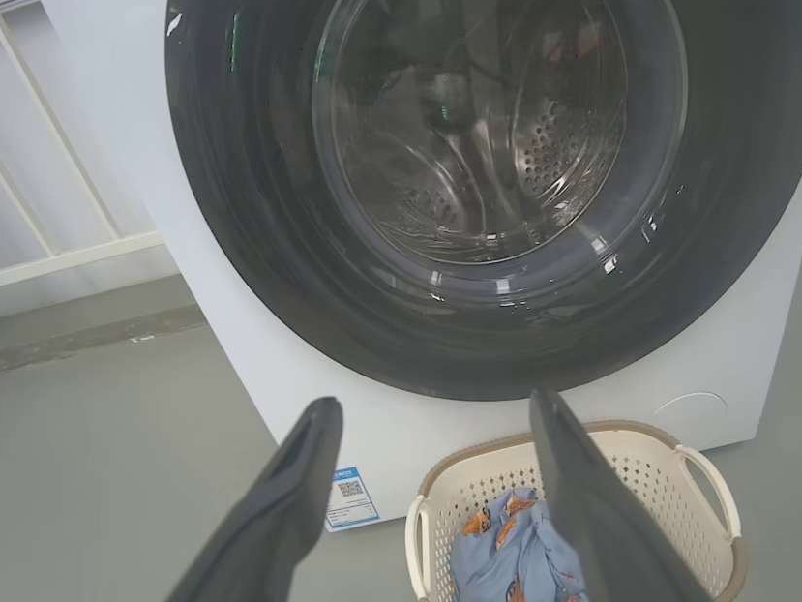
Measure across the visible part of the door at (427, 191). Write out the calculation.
Physical size ≈ 46.2 cm
Endpoints: (193, 191), (793, 191)
Apparent size = 793 - 193 = 600 px
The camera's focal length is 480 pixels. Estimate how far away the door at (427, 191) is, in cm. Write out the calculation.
Depth = focal length · physical size / apparent size = 480 · 46.2 / 600 = 37.0 cm
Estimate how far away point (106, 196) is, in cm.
112.1
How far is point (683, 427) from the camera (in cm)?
58.3
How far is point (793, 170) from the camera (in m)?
0.36
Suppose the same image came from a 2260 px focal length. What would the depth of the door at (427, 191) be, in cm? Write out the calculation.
Depth = focal length · physical size / apparent size = 2260 · 46.2 / 600 = 174.0 cm
